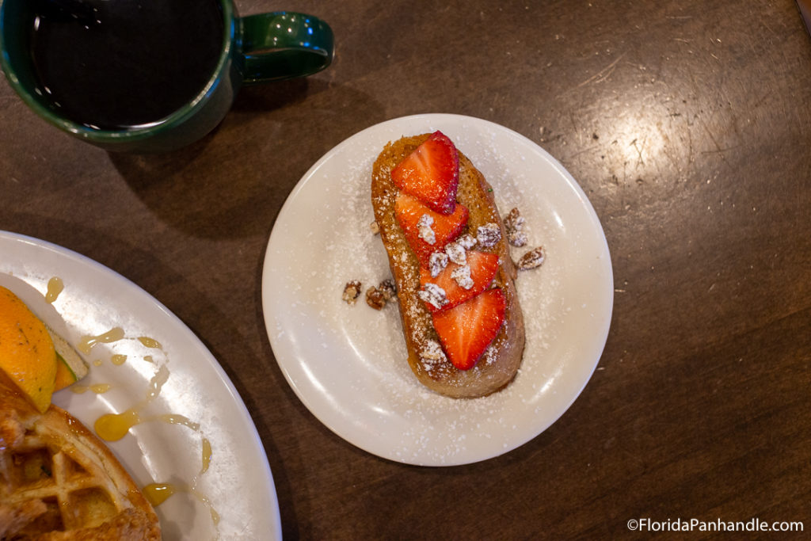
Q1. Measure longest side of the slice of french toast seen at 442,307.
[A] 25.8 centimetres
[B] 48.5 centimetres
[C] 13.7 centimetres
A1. [C]

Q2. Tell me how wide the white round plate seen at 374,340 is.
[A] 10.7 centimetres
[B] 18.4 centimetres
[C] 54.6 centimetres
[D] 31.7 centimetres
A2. [B]

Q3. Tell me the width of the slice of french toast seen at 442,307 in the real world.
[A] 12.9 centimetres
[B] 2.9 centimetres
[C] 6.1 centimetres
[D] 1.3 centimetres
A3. [C]

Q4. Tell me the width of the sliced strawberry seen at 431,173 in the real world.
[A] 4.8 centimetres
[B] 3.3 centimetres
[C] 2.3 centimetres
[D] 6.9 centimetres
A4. [B]

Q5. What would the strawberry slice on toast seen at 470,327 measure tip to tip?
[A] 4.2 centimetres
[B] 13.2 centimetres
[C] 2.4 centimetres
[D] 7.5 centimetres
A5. [A]

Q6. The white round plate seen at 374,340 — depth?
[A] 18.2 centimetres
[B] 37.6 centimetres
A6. [B]

